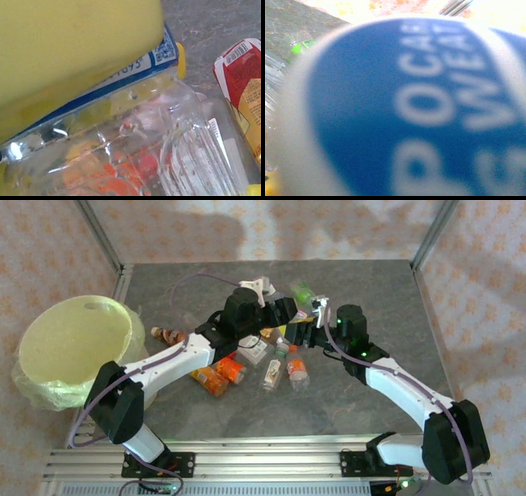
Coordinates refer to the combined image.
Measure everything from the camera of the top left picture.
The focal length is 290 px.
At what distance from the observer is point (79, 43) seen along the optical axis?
44 millimetres

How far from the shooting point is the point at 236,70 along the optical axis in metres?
0.30

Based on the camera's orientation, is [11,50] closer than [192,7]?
Yes

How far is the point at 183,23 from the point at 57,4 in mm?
501

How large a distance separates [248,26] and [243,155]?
230 mm

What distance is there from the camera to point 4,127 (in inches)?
2.02

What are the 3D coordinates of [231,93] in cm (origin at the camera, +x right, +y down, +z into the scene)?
(10.5, -0.4, 29.2)

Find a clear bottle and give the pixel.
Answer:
(130, 159)

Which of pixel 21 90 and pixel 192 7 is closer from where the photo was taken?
pixel 21 90

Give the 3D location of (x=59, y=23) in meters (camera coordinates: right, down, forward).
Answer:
(-0.010, -0.011, 0.043)

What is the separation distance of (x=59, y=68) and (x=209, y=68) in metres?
0.40

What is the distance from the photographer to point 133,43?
4.9 cm

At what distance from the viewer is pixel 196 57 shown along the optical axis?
0.45 m

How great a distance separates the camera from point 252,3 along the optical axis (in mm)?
434

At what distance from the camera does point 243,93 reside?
27.8 cm

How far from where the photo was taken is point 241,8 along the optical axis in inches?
17.45
